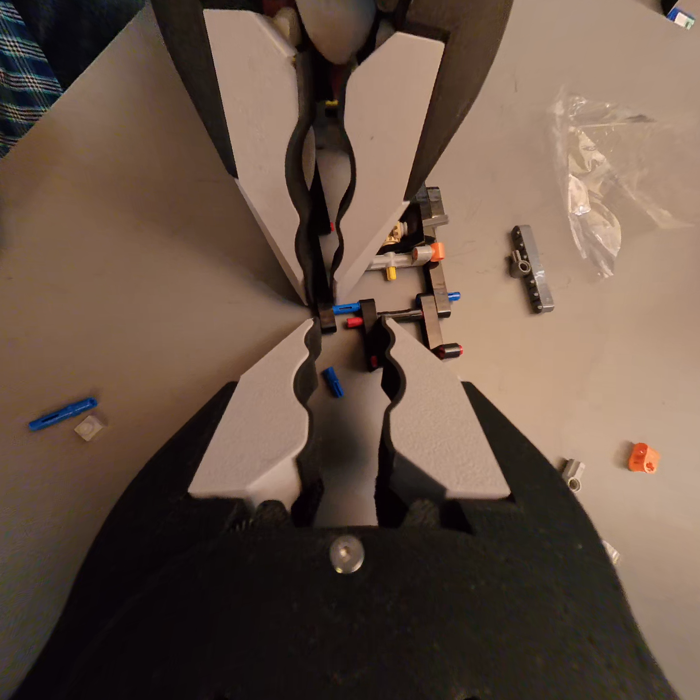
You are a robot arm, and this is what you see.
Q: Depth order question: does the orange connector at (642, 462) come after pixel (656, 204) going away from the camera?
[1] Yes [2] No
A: [2]
